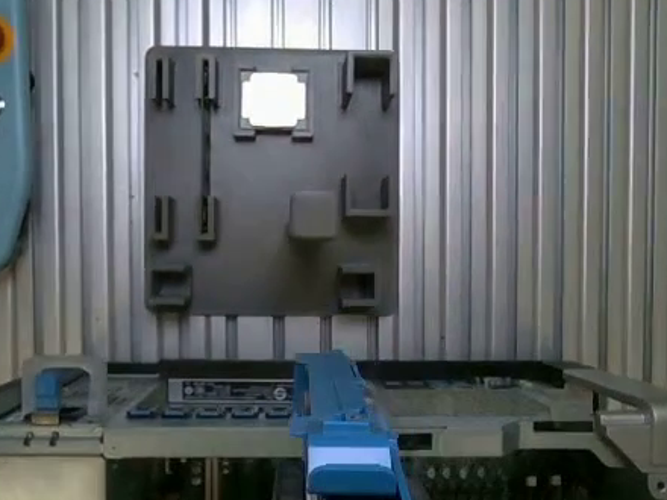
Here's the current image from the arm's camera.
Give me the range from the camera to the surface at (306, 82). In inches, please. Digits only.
19.2
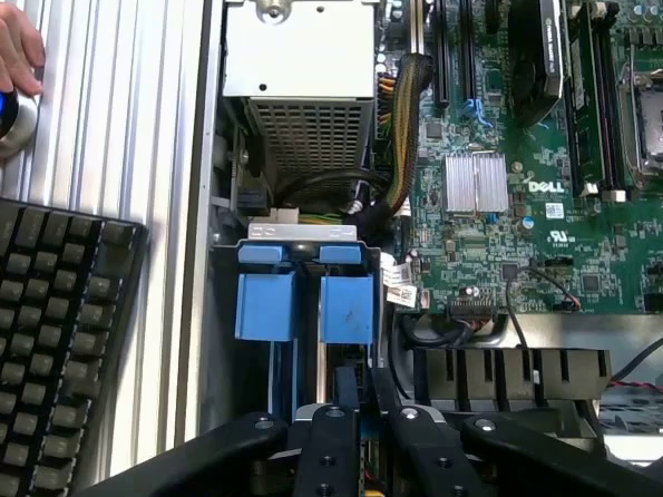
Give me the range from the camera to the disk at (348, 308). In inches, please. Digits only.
6.9
